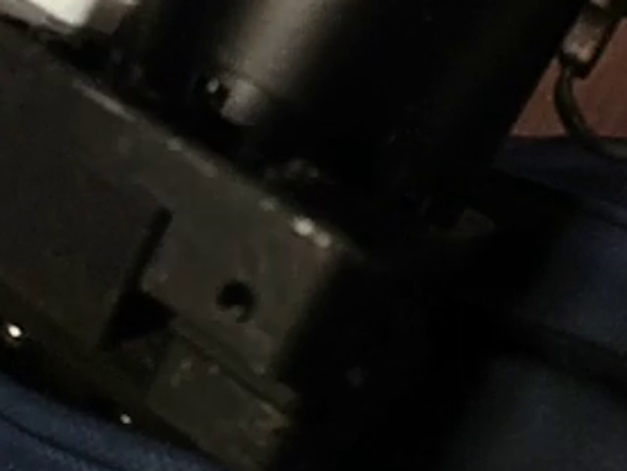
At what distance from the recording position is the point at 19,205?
68mm

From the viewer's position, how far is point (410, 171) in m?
0.089

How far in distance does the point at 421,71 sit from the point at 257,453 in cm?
4.6

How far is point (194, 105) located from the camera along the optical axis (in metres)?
0.086

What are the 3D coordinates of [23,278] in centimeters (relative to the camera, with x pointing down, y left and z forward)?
(0.4, 2.7, 6.9)

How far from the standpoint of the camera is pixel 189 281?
6.0cm

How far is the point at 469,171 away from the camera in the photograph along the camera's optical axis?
0.095 m

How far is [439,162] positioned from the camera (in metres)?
0.090

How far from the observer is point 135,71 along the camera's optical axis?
0.297 ft

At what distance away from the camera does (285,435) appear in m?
0.065

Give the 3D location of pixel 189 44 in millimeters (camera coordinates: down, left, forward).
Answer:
(-22, 14, 86)

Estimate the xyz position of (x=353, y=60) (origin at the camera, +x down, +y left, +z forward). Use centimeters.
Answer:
(-1.9, -0.4, 8.3)

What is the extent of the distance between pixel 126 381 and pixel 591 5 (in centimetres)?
7.3

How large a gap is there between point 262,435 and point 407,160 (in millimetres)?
38

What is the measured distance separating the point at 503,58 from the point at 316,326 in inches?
1.88

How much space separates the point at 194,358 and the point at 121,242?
12 millimetres

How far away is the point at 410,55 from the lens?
84 millimetres
